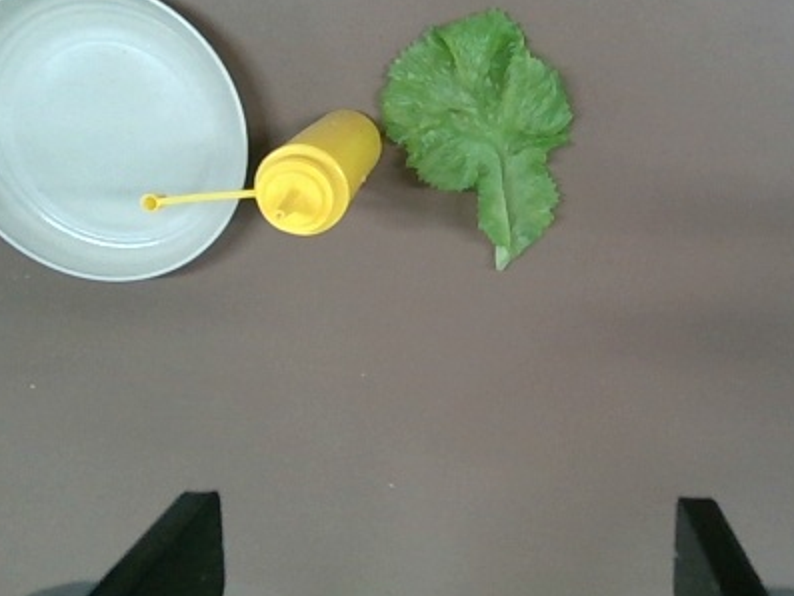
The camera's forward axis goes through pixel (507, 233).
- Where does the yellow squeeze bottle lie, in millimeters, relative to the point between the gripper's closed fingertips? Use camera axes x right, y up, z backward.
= (-81, 89, -215)
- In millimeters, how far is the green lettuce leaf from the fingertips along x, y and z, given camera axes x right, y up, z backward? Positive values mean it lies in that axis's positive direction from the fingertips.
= (-5, 133, -346)
